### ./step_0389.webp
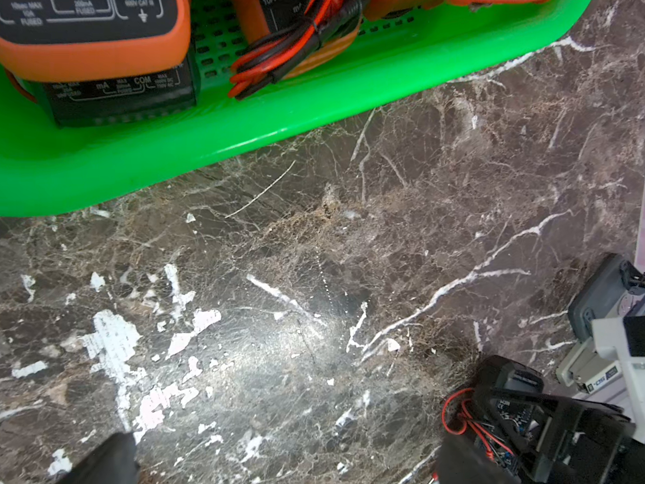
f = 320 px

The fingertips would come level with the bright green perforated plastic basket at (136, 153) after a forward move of 62 millimeters.
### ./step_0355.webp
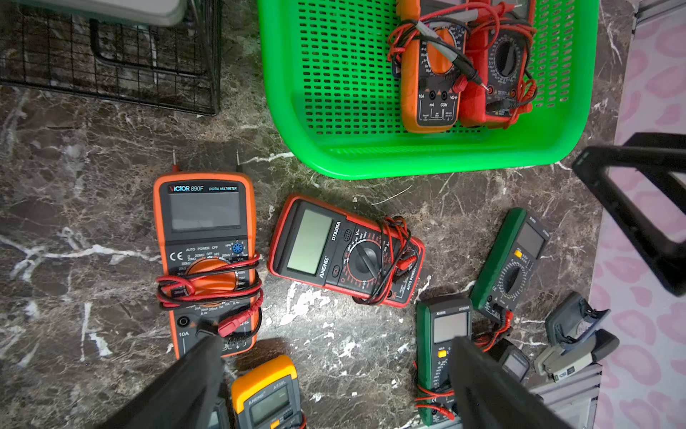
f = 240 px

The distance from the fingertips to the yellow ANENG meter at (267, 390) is 214 millimeters.
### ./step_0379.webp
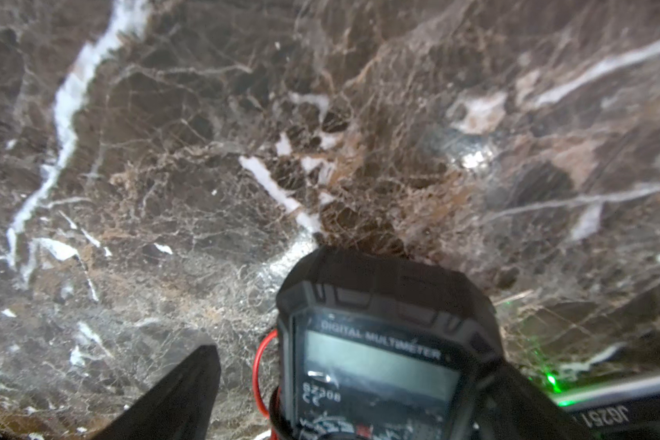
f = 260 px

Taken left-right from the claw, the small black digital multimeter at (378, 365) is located 11 millimeters to the right.
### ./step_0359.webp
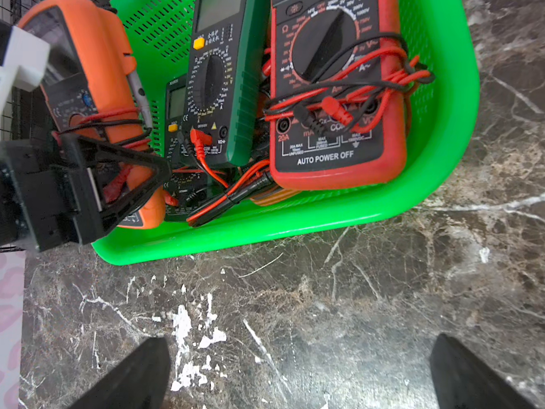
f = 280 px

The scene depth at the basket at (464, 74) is 145 millimeters.
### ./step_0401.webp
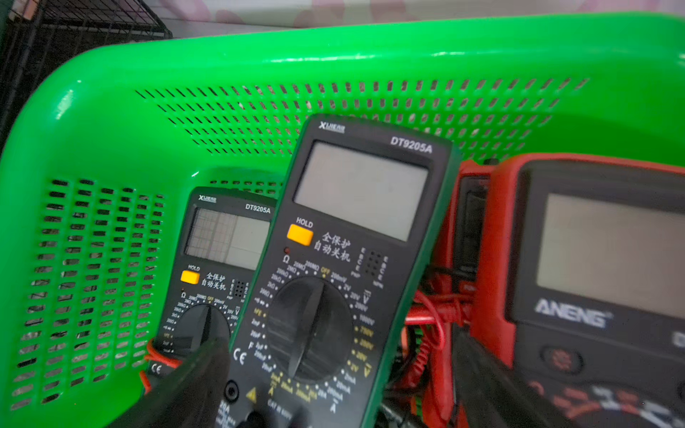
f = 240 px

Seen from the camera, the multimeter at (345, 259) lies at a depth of 114 millimeters.
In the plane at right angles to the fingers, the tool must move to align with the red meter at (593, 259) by 93 millimeters to the right and 35 millimeters up.
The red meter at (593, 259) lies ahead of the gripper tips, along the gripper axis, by 10 millimeters.
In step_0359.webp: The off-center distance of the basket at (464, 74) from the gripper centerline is 85 millimeters to the right.
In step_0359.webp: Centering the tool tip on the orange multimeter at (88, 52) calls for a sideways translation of 158 millimeters to the left.
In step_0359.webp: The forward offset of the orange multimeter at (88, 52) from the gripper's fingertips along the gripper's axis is 166 millimeters.
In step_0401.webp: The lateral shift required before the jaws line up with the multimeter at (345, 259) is 2 millimeters to the right.
